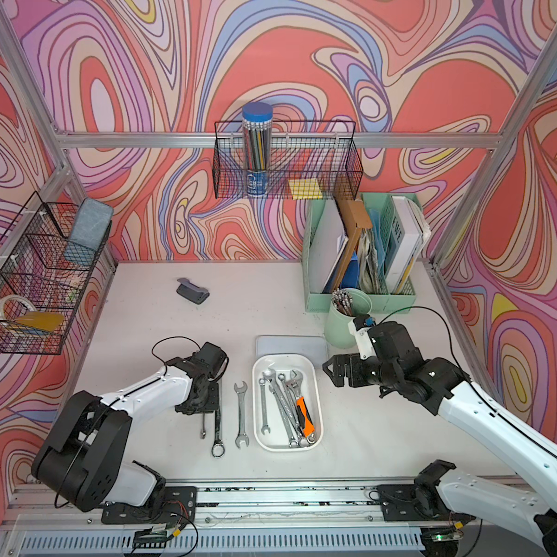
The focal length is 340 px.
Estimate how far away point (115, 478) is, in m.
0.466
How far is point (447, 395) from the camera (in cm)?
52.2
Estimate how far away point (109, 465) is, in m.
0.438
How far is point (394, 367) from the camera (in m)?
0.591
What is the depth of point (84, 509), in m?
0.421
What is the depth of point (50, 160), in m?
0.914
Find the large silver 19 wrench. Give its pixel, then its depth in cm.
(270, 375), 93.6 cm
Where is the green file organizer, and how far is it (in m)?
(376, 242), 0.945 m
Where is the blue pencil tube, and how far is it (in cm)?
(257, 147), 77.0 cm
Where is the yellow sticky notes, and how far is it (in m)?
(309, 187), 0.927 m
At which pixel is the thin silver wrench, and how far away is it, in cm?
(262, 380), 93.0 cm
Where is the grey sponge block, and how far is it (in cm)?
(93, 218), 82.3 cm
